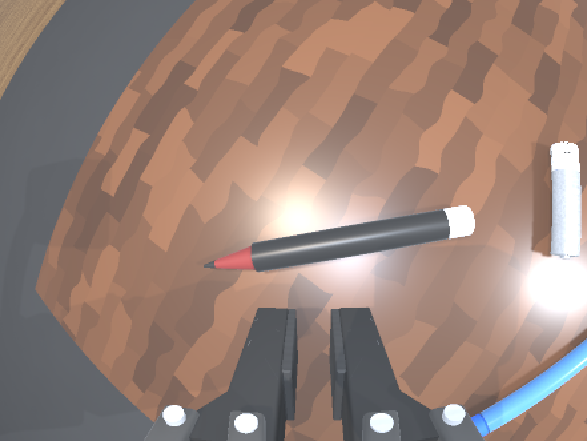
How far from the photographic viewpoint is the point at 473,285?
0.11 meters

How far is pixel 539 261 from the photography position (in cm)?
10.5

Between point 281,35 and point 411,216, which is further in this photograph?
point 281,35

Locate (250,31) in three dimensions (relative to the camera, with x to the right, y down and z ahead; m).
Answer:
(-0.024, -0.100, 0.143)

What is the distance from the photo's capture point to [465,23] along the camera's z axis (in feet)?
0.40

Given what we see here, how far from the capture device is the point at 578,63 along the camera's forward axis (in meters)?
0.11

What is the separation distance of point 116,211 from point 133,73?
0.272ft

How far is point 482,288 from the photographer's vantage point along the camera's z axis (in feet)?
0.36

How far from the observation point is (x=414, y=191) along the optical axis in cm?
12.0

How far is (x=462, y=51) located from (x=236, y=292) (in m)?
0.16

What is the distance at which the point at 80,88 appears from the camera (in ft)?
0.54

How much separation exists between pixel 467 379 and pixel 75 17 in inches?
14.55

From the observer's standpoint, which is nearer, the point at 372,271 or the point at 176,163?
the point at 372,271

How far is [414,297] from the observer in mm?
115

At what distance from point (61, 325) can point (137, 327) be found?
69 millimetres

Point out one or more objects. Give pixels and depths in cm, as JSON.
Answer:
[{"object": "battery", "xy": [566, 200], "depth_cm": 9.4}, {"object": "marker", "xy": [352, 240], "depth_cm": 11.1}]

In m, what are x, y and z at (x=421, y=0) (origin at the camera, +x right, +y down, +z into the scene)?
(0.065, -0.119, 0.128)

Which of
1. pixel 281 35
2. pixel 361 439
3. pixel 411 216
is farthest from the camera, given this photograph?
pixel 281 35
